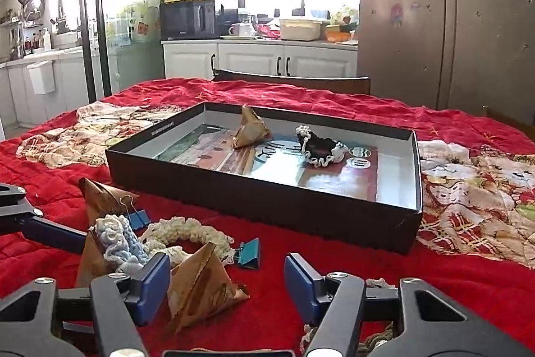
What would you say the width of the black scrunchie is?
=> 5.9 cm
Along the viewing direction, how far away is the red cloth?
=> 18.9 cm
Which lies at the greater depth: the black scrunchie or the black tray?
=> the black scrunchie
